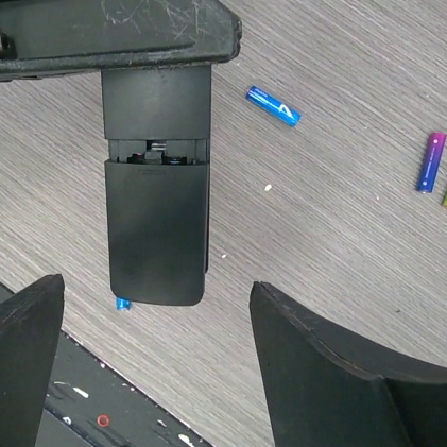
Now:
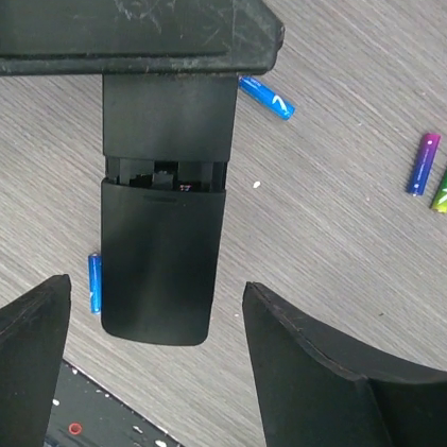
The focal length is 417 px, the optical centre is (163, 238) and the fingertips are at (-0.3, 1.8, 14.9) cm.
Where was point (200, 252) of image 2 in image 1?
[187, 219]
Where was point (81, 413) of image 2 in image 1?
[108, 406]
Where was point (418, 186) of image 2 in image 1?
[427, 183]
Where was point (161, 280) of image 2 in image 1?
[157, 247]
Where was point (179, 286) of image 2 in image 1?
[172, 251]
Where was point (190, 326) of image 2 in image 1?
[183, 288]
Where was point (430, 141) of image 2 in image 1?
[436, 140]
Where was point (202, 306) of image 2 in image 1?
[193, 268]
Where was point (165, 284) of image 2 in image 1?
[160, 250]
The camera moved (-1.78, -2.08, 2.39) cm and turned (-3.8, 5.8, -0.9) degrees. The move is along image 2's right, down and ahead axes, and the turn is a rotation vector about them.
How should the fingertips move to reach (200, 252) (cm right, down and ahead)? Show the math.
Same point in image 1: (187, 219)
Lens distortion: small
Corrected for the turn = (187, 219) rotated by (3.8, -5.8, 0.9) degrees = (145, 191)
Disparity in y = 191 - 252 = -61 px
Pixels from centre = 191 - 238 = -47 px
Depth = (focal length * move down - pixels from centre * move ahead) / disparity = (417 * (-2.08) - (-47) * 2.39) / (-61) = (-867.36 - (-112.33)) / (-61) = -755.03 / (-61) = 12.4 cm
Right of the camera = (x - centre x) * depth / focal length = (200 - 163) * 12.4 / 417 = 1.1 cm
Down from the camera = (y - centre y) * depth / focal length = (252 - 238) * 12.4 / 417 = 0.4 cm
From the fingertips = (right, down, depth) - fingertips = (1.1, 0.4, 12.4) - (-0.3, 1.8, 14.9) = (1.4, -1.4, -2.5) cm
Is that point where the fingertips would close? no
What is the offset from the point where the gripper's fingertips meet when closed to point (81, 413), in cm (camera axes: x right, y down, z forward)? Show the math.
Same point in image 1: (108, 406)
Lens distortion: small
Corrected for the turn = (108, 406) rotated by (3.8, -5.8, 0.9) degrees = (64, 376)
Disparity in y = 376 - 413 = -37 px
Pixels from centre = 376 - 238 = 138 px
Depth = (focal length * move down - pixels from centre * move ahead) / disparity = (417 * (-2.08) - 138 * 2.39) / (-37) = (-867.36 - 329.82) / (-37) = -1197.18 / (-37) = 32.4 cm
Right of the camera = (x - centre x) * depth / focal length = (81 - 163) * 32.4 / 417 = -6.4 cm
Down from the camera = (y - centre y) * depth / focal length = (413 - 238) * 32.4 / 417 = 13.6 cm
From the fingertips = (right, down, depth) - fingertips = (-6.4, 13.6, 32.4) - (-0.3, 1.8, 14.9) = (-6.1, 11.8, 17.5) cm
Is that point where the fingertips would close? no
